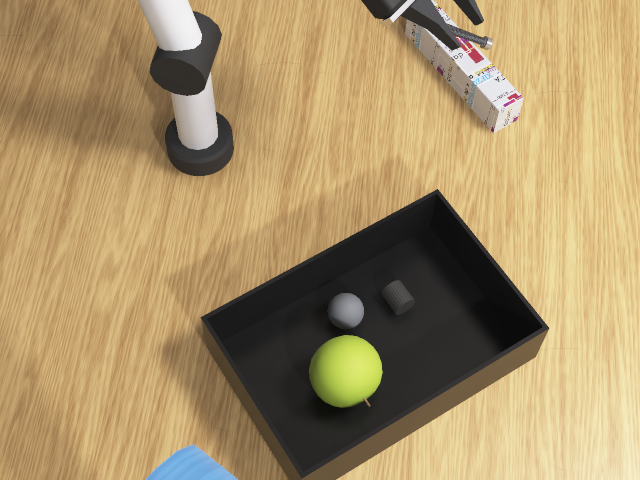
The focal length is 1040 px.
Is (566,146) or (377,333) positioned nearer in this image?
(377,333)

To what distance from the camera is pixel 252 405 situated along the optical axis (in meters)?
1.05

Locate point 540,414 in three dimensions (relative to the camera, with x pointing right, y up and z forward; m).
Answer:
(0.234, -0.185, 1.110)

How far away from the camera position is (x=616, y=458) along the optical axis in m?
1.09

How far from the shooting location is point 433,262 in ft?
3.93

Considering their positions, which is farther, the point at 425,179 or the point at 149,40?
the point at 149,40

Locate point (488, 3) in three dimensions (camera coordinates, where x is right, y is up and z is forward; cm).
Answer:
(22.5, 31.6, 139.6)

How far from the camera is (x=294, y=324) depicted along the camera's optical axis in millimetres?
1156

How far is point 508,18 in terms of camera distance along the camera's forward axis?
138.4 cm

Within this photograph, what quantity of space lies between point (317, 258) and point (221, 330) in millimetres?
129

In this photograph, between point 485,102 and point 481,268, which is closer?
point 481,268

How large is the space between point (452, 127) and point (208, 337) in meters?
0.42

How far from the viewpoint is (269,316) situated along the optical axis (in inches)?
45.68

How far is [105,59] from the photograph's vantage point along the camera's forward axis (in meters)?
1.34

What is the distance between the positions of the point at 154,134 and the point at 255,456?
0.43 metres

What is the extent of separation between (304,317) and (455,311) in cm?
16.9

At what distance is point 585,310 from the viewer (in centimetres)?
117.2
